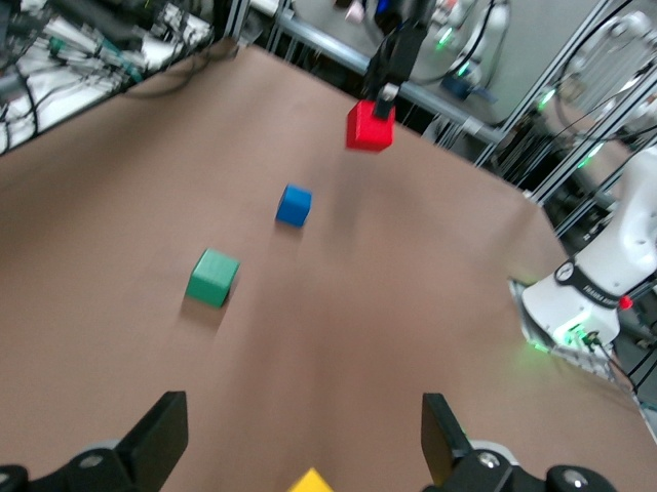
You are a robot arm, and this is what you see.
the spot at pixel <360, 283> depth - 71.0 centimeters.
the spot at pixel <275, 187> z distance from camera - 81.0 centimeters.
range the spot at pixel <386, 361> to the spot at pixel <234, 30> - 117.9 centimeters.
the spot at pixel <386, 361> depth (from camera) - 60.6 centimeters.
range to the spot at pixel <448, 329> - 72.3 centimeters.
